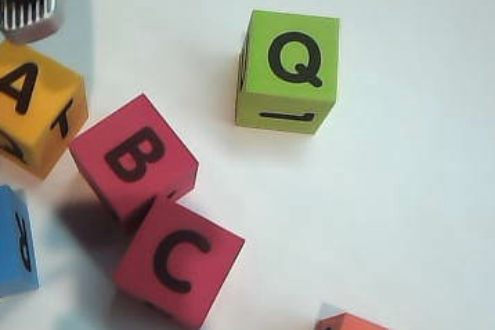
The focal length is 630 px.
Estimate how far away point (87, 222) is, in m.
0.37
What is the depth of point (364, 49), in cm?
40.5
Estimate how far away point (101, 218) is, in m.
0.37
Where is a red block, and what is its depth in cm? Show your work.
Location: (179, 258)
Edge pixels: (154, 305), (203, 217)
Span in pixels = sqrt((203 - 154)^2 + (305 - 217)^2) = 101 px
Physical span: about 5.0 cm
Depth = focal length * physical span / span in pixels = 630 * 5.0 / 101 = 31.2 cm
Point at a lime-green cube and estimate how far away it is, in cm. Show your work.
Location: (286, 90)
Edge pixels: (282, 129), (294, 14)
Span in pixels = sqrt((294 - 282)^2 + (129 - 14)^2) = 116 px
Physical span: about 6.8 cm
Depth = focal length * physical span / span in pixels = 630 * 6.8 / 116 = 36.9 cm
